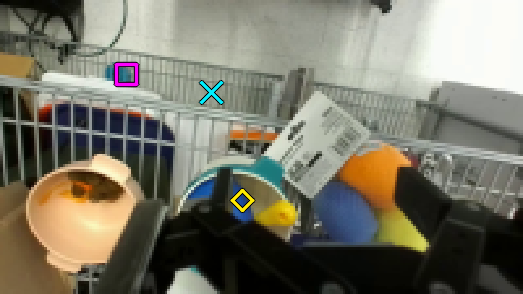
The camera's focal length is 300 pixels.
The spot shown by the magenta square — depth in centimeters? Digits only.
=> 98.2
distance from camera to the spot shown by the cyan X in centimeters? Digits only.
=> 98.5
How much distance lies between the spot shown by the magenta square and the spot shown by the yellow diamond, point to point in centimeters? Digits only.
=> 83.7
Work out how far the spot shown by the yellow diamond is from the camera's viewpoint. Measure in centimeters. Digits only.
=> 32.2
